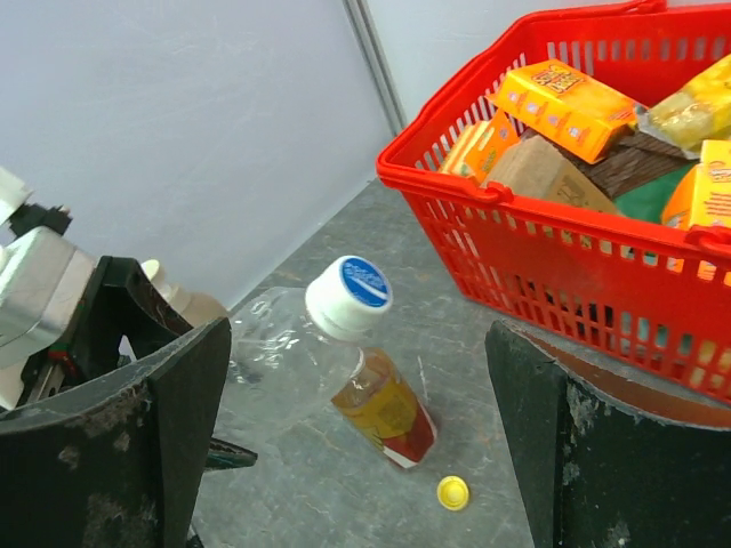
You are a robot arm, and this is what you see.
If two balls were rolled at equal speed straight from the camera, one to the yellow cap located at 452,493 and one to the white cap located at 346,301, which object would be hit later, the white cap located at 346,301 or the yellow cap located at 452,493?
the yellow cap
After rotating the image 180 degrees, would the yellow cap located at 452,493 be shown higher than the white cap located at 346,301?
yes
